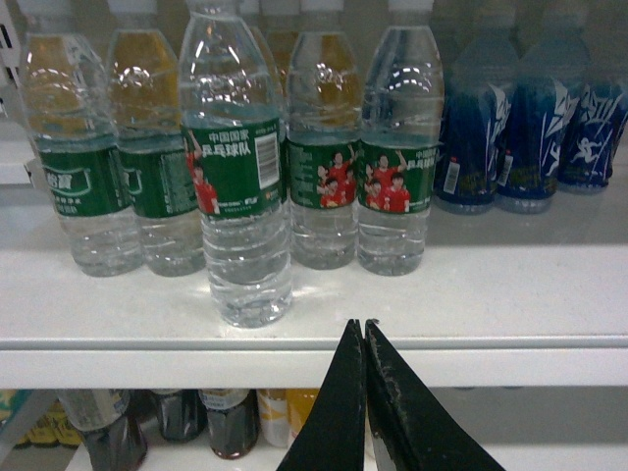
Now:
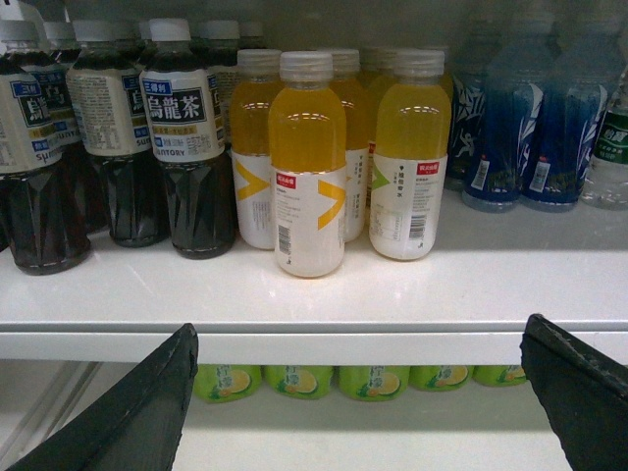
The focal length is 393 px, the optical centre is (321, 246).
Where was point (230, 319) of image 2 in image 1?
out of view
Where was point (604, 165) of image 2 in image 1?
hidden
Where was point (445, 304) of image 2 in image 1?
out of view
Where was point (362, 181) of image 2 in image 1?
hidden
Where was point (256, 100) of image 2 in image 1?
hidden
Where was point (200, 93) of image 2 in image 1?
hidden
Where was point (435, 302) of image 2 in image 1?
out of view
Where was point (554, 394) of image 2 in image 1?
on the gripper
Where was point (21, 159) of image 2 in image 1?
[106, 419]
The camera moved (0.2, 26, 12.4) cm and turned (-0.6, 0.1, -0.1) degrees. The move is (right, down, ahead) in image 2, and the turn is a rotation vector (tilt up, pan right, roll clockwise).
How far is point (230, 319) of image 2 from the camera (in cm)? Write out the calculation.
In image 1: out of view, so can't triangulate
Estimated depth ≈ 31.5 cm
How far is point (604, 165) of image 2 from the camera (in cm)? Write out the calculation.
In image 1: hidden, so can't triangulate
Estimated depth ≈ 47.5 cm
